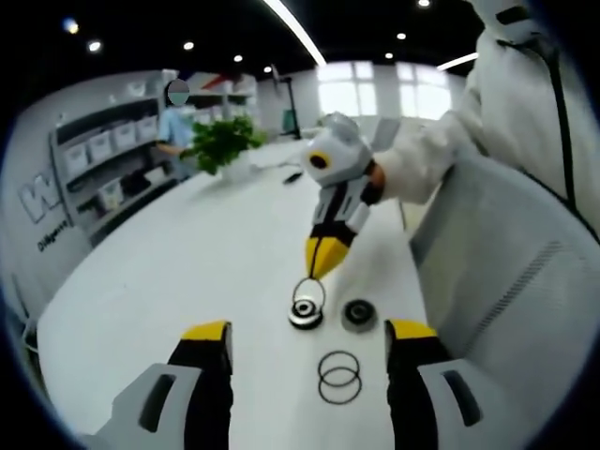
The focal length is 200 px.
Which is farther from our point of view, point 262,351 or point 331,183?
point 331,183

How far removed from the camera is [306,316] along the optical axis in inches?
8.54

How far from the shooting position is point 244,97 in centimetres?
336.1

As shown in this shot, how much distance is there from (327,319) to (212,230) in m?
0.38

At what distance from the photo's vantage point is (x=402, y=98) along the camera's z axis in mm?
3579

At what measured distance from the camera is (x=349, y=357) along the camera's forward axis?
0.596ft

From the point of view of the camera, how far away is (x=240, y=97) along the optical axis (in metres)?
3.20

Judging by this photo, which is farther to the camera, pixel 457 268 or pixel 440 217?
pixel 440 217

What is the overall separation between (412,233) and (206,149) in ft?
2.49

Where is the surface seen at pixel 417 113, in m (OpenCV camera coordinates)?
(2.721, -2.816, 3.652)

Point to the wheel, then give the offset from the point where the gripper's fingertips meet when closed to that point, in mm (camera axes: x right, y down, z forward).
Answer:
(305, 316), offset (-3, 41, 101)

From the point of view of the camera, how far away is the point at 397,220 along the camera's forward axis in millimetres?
393

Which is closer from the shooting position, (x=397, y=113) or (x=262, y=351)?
(x=262, y=351)

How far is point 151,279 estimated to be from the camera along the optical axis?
12.98 inches

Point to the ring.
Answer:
[309,292]

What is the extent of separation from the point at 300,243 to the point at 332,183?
0.15m

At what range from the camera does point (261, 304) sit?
264 millimetres

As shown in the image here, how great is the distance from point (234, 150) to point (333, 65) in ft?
15.69

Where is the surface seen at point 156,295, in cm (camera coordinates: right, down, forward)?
(-28.5, 12.5, 28.9)
